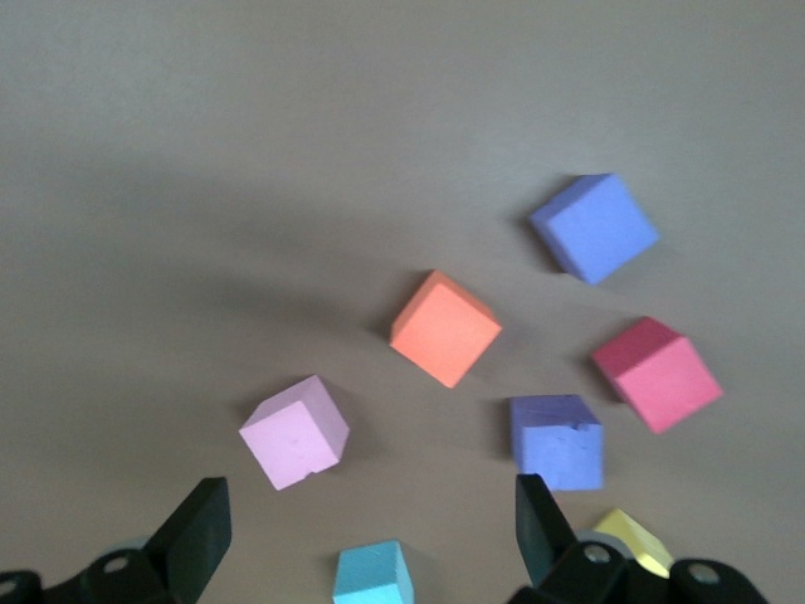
If the robot picked up the blue cube at pixel 372,575, it would carry it to the pink block at pixel 652,364 by moving it to the right in the frame.
From the camera's view, relative to the blue cube at pixel 372,575, the blue block at pixel 594,227 is on the right.
direction to move the blue block at pixel 594,227 to reach the orange block at pixel 443,330, left or right: left
Sliding the blue block at pixel 594,227 over to the pink block at pixel 652,364 would move it in the image in this vertical direction: down.
Vertical direction in the photo, the blue block at pixel 594,227 to the blue cube at pixel 372,575: down.
